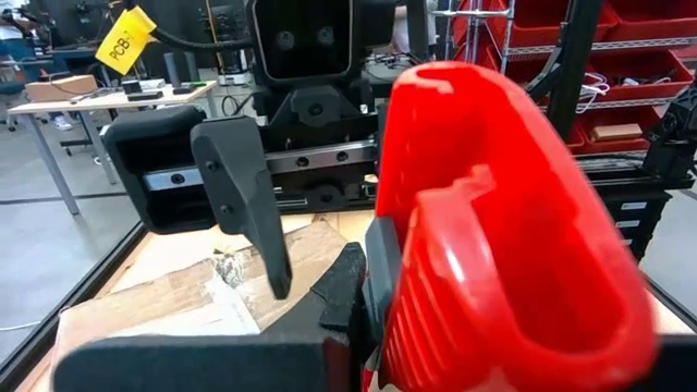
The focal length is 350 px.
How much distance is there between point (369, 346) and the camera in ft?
0.250

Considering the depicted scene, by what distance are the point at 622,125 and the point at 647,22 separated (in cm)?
57.6

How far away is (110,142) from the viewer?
0.500 ft

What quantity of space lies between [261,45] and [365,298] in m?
0.138

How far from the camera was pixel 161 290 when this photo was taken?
28.5 cm

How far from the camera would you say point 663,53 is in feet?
6.879

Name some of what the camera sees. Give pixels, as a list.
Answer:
- red utility knife [491, 218]

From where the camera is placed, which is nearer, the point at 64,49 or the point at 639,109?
the point at 639,109

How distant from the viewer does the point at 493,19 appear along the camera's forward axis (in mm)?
2022

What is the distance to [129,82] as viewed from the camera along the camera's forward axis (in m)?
2.297

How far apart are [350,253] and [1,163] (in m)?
4.512

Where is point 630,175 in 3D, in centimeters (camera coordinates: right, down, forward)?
(53.9, -4.6, 67.6)

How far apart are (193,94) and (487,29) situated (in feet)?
6.191

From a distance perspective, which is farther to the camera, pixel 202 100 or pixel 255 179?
pixel 202 100

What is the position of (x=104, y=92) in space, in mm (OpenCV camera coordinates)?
(-1682, -729, 2367)

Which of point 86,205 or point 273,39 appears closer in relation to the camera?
point 273,39

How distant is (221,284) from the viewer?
292 millimetres

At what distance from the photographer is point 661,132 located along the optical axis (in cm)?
64.1
